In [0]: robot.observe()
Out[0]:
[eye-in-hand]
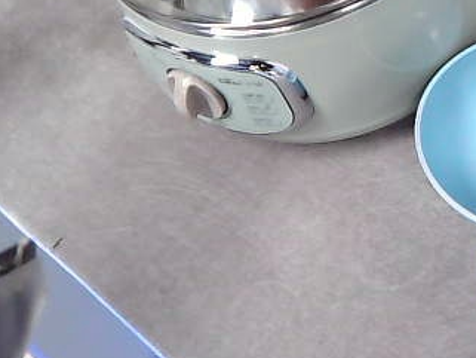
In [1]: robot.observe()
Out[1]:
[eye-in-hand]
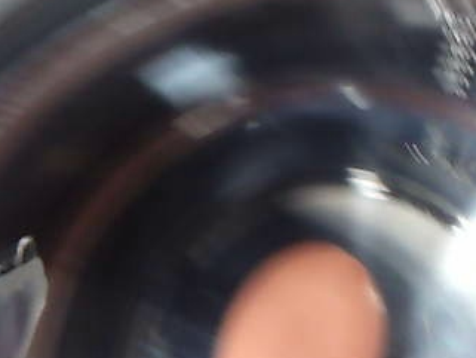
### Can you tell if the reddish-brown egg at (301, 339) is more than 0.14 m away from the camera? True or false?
true

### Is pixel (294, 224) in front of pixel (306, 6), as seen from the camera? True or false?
false

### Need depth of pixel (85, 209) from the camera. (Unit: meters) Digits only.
0.206

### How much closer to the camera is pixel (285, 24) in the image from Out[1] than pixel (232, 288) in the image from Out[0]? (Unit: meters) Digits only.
0.229

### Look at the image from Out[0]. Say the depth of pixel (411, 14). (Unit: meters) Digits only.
0.322

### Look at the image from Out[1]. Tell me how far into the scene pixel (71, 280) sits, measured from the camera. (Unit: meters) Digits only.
0.212

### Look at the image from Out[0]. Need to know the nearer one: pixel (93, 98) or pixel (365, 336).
pixel (365, 336)

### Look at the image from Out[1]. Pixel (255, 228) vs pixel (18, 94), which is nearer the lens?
pixel (18, 94)

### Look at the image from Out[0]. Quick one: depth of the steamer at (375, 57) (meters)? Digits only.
0.337

